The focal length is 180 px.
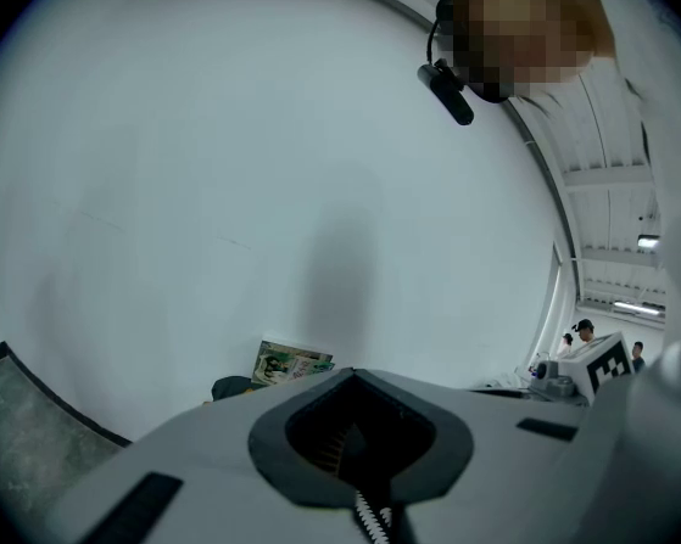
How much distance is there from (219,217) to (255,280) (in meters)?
0.19

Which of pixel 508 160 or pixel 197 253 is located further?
pixel 508 160

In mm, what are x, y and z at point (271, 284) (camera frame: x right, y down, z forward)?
(-188, 32, 483)

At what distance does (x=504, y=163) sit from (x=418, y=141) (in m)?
0.79

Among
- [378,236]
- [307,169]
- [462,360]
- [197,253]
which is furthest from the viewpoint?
[462,360]

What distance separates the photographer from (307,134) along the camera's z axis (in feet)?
1.56

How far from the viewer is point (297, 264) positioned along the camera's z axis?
501 mm

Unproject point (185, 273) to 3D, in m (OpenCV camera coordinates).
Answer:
(-0.407, 0.001, 0.410)

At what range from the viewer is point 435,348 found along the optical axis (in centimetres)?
68.0

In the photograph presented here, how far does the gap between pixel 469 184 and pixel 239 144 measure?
92.1cm

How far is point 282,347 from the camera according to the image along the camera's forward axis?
0.48 metres

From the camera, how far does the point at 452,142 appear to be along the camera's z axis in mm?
653

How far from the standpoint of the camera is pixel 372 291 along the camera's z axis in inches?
22.56

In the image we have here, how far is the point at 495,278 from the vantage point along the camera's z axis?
799 millimetres

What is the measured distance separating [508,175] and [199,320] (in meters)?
1.68

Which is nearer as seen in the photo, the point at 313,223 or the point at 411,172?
the point at 313,223

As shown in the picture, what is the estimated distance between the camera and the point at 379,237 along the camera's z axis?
56.9cm

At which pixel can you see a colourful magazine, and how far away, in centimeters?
(291,360), 48.3 centimeters
